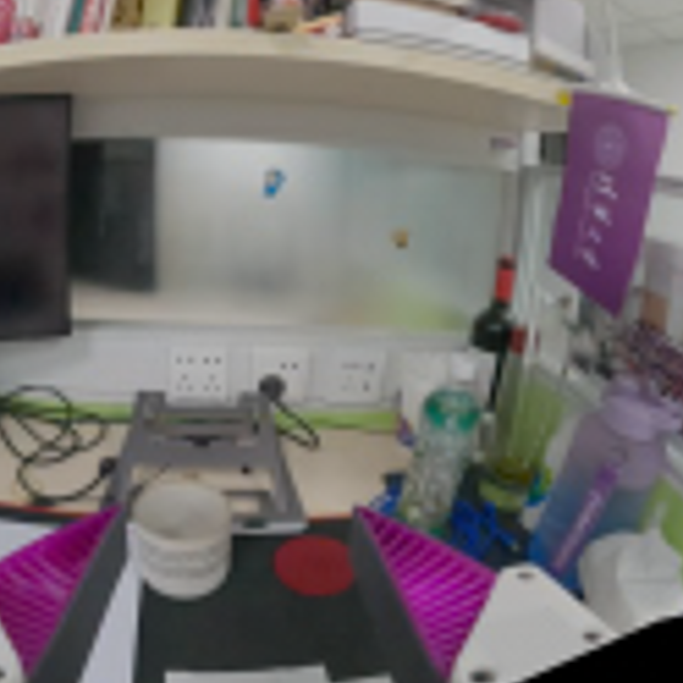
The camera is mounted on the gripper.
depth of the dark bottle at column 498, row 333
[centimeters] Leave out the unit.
67.4
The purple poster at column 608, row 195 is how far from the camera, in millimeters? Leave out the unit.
388
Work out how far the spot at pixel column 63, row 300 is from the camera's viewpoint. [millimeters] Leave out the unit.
537
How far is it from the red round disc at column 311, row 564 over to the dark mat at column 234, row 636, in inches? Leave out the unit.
4.7
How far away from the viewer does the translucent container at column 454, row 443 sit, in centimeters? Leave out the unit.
44.2
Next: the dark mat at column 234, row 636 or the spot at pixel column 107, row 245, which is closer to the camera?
dark mat at column 234, row 636
